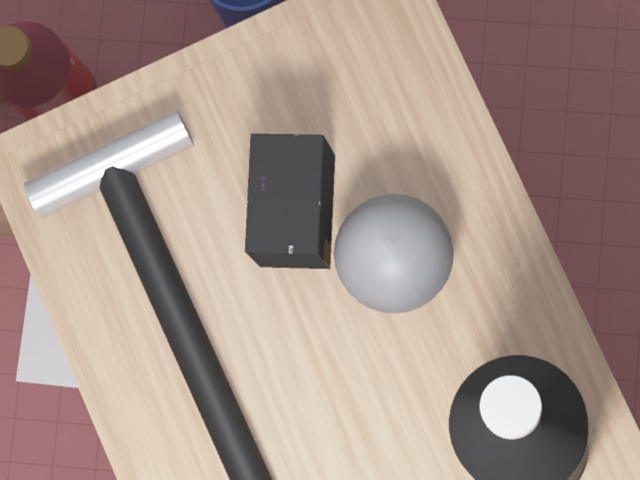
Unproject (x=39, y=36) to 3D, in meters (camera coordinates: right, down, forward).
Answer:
(-0.213, -0.154, 1.687)

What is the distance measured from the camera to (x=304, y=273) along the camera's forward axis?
4.695 ft

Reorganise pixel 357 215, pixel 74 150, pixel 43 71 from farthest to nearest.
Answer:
pixel 43 71, pixel 74 150, pixel 357 215

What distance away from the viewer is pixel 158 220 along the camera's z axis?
144.8 cm

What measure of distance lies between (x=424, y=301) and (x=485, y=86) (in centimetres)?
43.6

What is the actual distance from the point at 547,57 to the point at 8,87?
427 mm

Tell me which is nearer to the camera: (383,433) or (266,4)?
(383,433)

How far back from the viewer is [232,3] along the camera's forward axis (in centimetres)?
180.7

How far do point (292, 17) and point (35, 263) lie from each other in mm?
233

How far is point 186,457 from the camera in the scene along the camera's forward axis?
1.421 meters

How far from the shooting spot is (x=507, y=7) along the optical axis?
178.3 centimetres

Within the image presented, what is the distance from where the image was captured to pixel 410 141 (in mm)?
1437

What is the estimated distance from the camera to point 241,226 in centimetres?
144.1

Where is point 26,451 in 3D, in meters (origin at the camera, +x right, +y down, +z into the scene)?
(-0.234, 0.168, 1.773)

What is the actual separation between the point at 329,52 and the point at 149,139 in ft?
0.431

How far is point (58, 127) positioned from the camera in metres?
1.466
